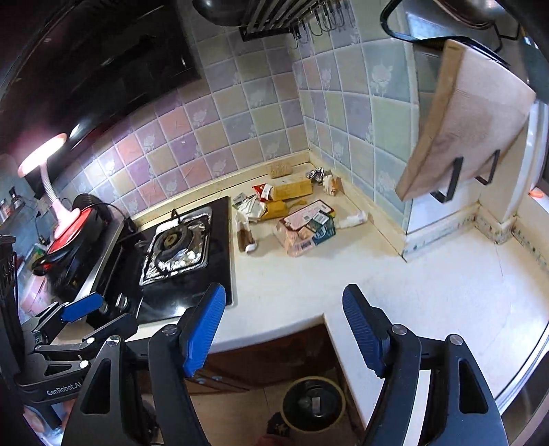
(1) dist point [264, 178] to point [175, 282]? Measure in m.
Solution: ~0.429 m
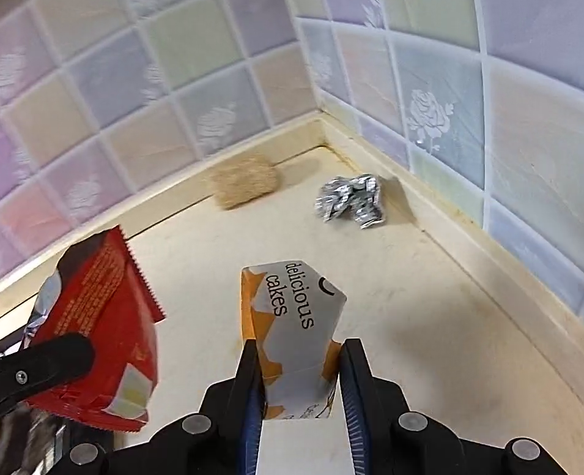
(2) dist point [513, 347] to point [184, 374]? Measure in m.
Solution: ~0.225 m
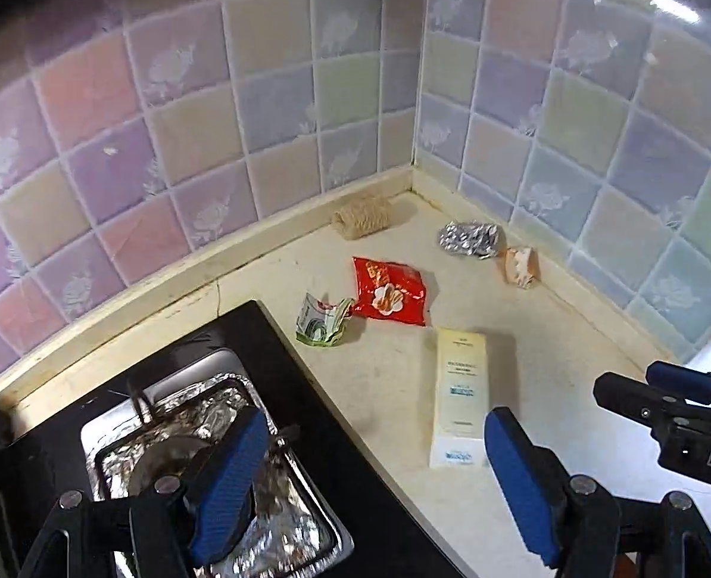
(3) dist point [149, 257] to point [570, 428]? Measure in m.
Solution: ~0.515 m
